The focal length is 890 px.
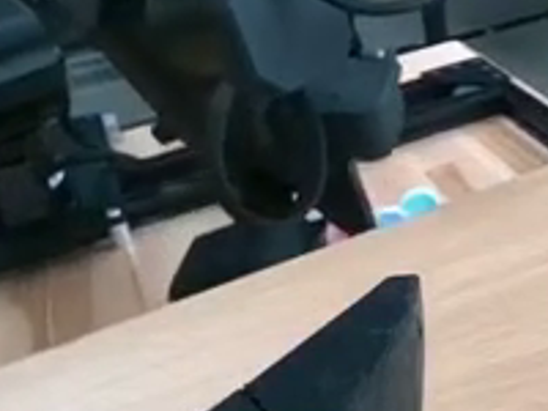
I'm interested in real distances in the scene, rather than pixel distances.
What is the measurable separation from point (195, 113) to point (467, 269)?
0.541ft

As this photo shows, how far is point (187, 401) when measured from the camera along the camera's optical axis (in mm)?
278

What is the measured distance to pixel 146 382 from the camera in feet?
0.952

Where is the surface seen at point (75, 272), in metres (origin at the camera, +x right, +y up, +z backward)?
(-0.127, -0.044, -0.646)

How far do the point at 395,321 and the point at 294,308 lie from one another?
0.215m

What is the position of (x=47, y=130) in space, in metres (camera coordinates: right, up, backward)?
(-0.148, 0.053, -0.659)

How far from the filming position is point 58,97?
0.648m

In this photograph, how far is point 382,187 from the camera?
2.139ft

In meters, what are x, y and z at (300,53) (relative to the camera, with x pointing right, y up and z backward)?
(0.012, 0.066, -0.393)

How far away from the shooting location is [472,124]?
2.324ft

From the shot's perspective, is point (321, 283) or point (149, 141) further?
point (149, 141)

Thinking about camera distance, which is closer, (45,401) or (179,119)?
(45,401)

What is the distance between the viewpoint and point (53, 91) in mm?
641

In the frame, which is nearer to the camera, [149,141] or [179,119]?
[179,119]

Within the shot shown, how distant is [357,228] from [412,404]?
35.3cm

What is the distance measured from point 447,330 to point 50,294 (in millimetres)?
403

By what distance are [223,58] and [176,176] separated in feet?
1.070

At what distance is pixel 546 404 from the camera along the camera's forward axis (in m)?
0.237

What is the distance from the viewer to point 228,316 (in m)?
0.309

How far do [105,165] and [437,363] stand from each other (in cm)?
47.4

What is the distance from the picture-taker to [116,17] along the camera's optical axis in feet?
1.342

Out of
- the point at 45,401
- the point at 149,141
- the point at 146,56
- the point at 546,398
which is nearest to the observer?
the point at 546,398

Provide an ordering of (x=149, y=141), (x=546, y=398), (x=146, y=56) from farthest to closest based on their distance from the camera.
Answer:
(x=149, y=141)
(x=146, y=56)
(x=546, y=398)
